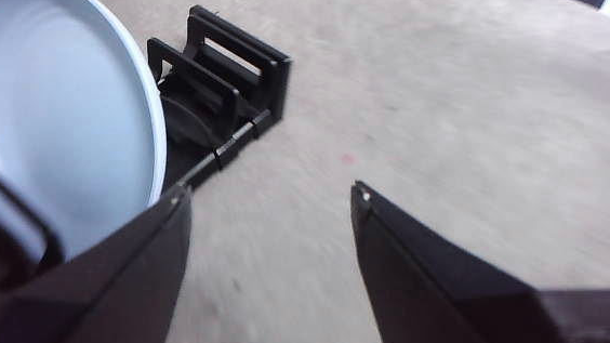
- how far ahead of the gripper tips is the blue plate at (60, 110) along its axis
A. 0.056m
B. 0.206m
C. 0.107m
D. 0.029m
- B. 0.206m
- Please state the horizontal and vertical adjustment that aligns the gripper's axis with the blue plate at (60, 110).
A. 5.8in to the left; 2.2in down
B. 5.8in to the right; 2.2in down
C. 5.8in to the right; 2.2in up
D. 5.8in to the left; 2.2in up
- A. 5.8in to the left; 2.2in down
